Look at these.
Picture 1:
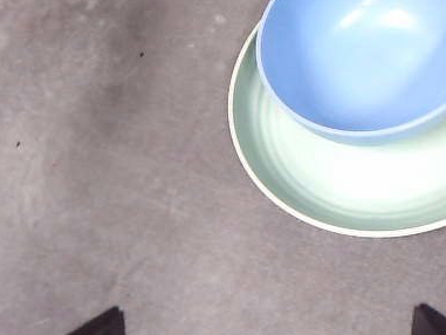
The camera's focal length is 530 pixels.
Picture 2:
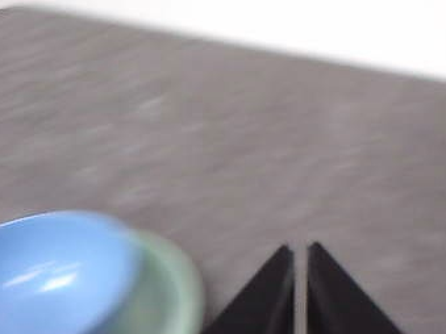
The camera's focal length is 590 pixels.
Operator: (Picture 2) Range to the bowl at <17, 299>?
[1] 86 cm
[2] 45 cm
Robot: [2] 45 cm
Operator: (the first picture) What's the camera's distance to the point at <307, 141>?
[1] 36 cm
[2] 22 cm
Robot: [1] 36 cm
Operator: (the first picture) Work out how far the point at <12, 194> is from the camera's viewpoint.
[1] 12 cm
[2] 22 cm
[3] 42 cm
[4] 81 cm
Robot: [3] 42 cm
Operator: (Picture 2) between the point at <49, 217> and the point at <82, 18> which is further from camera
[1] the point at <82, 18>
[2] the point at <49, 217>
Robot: [1] the point at <82, 18>
